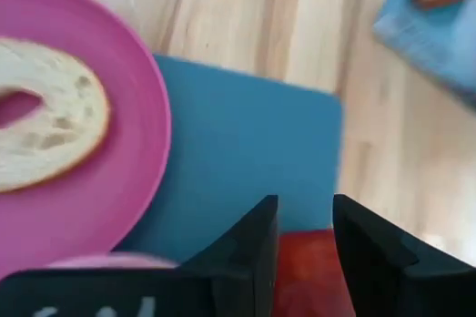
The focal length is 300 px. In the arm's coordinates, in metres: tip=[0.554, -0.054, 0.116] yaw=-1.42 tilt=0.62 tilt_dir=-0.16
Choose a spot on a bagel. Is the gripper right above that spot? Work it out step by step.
Bagel: pixel (43, 144)
Spot straight below the gripper: (260, 214)
Gap right in the picture ≈ -0.136 m
Gap up in the picture ≈ 0.038 m
Picture right, in the arm's axes = (cos(yaw), sin(yaw)) = (cos(-1.42), sin(-1.42)) = (0.150, -0.989)
Picture up, in the arm's axes = (-sin(yaw), cos(yaw)) = (0.989, 0.150)
Move = gap right · picture right + gap up · picture up = -0.136 · (0.150, -0.989) + 0.038 · (0.989, 0.150) = (0.017, 0.140) m
Goal = tip + move = (0.554, -0.054) + (0.017, 0.140) = (0.571, 0.086) m
Distance to move = √(0.017² + 0.140²) = 0.141 m
Lined up (within 0.02 m)? 0.141 ≥ 0.02, so no
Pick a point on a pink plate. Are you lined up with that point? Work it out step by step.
Pink plate: pixel (65, 218)
Spot straight below the gripper: (260, 214)
Gap right in the picture ≈ -0.126 m
Gap up in the picture ≈ -0.004 m
Picture right, in the arm's axes = (cos(yaw), sin(yaw)) = (cos(-1.42), sin(-1.42)) = (0.150, -0.989)
Picture up, in the arm's axes = (-sin(yaw), cos(yaw)) = (0.989, 0.150)
Move = gap right · picture right + gap up · picture up = -0.126 · (0.150, -0.989) + (-0.004) · (0.989, 0.150) = (-0.023, 0.124) m
Goal = tip + move = (0.554, -0.054) + (-0.023, 0.124) = (0.531, 0.070) m
Distance to move = √((-0.023)² + 0.124²) = 0.126 m
Lined up (within 0.02 m)? 0.126 ≥ 0.02, so no
